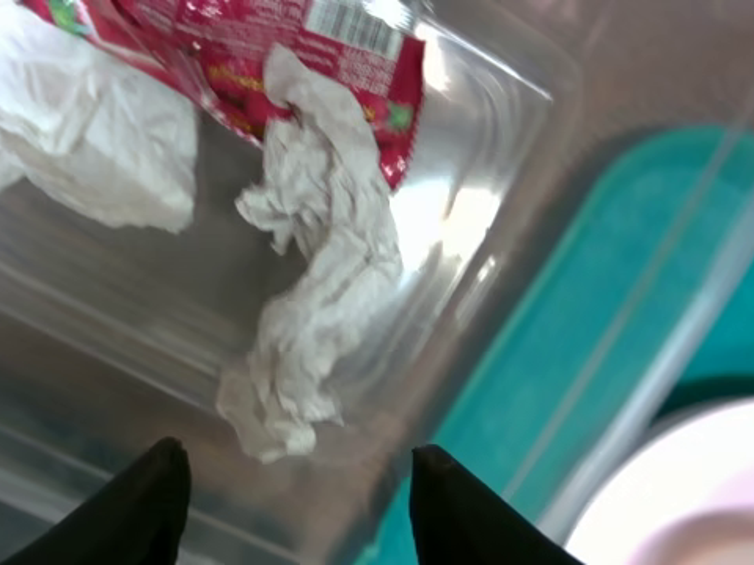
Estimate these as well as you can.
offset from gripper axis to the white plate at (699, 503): right by 7.2 inches and down by 4.7 inches
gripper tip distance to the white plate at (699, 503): 9.3 inches
